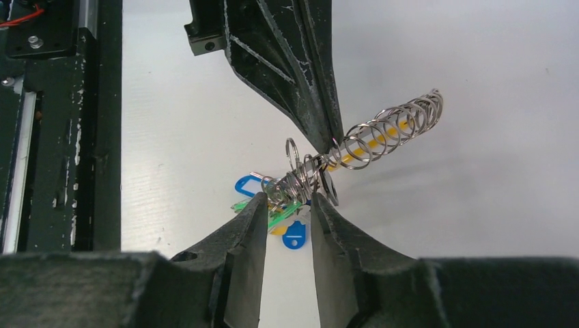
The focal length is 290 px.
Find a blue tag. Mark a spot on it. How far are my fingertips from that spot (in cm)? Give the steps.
Where the fingertips would meet: pixel (288, 198), depth ≈ 14.9 cm
Blue tag: pixel (294, 237), depth ≈ 28.1 cm
Forward = object depth - fingertip depth = 28.1 - 14.9 = 13.2 cm
Right of the fingertips ≈ 0.4 cm
Down from the fingertips ≈ 5.3 cm
Distance = √(forward² + right² + down²) = √(13.2² + 0.4² + 5.3²) = 14.2 cm
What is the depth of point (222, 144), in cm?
31.3
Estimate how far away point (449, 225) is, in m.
0.295
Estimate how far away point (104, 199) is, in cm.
29.5
